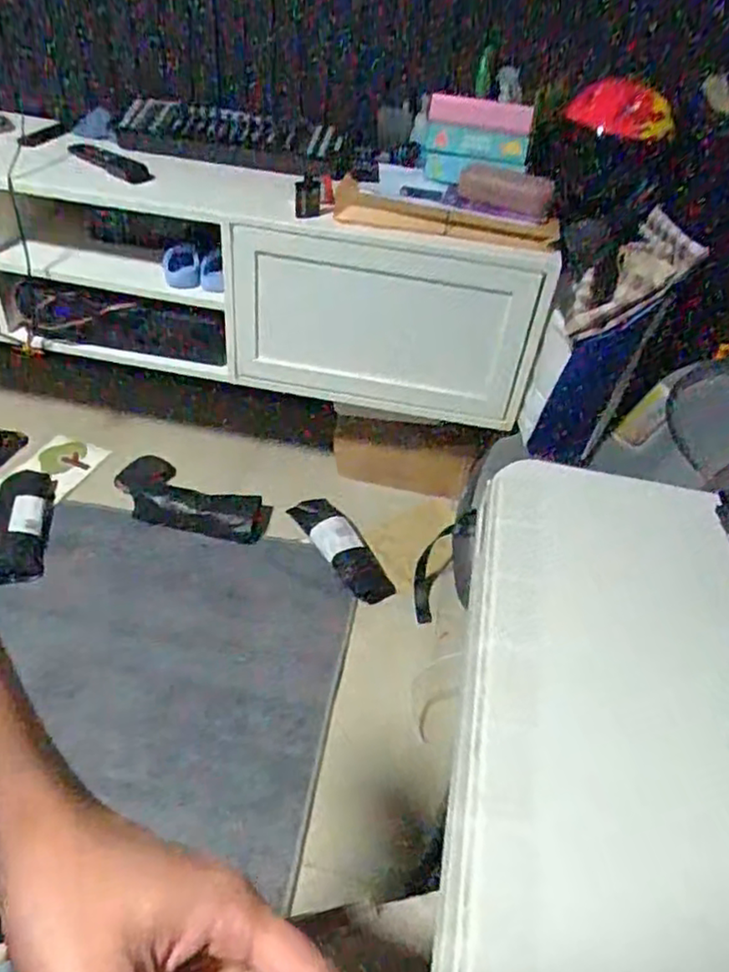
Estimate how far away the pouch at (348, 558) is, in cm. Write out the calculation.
Opposite edges: (305, 500), (383, 600)
True size: about 27.0 cm
Size in pixels = sqrt((383 - 305)^2 + (600 - 500)^2) = 127 px
Focal length: about 660 px
Distance from the camera = focal length * true size / size in pixels = 660 * 27.0 / 127 = 140.3 cm
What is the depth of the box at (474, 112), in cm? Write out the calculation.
Opposite edges: (427, 106), (532, 122)
True size: about 19.2 cm
Size in pixels = sqrt((532 - 427)^2 + (122 - 106)^2) = 106 px
Distance from the camera = focal length * true size / size in pixels = 660 * 19.2 / 106 = 119.5 cm
